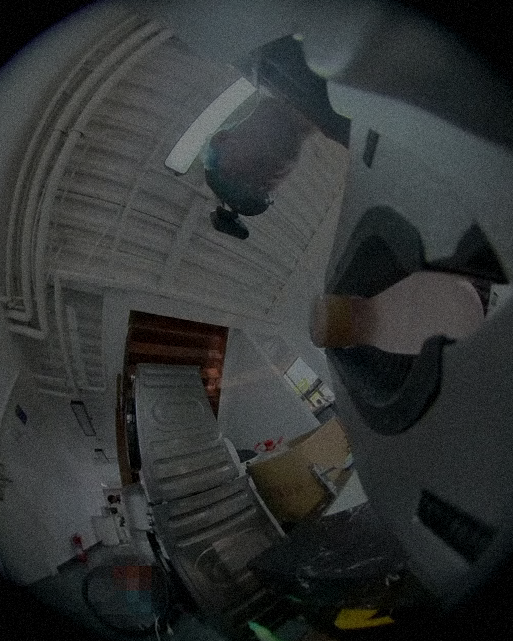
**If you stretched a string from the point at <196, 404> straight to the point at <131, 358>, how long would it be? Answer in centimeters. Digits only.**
106

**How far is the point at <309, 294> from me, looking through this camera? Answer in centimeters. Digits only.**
291

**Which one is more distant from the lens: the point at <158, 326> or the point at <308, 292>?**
point at <308, 292>

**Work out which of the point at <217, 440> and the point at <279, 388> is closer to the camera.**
point at <217, 440>

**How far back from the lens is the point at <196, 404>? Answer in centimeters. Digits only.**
88

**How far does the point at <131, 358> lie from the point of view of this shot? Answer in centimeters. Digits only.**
135

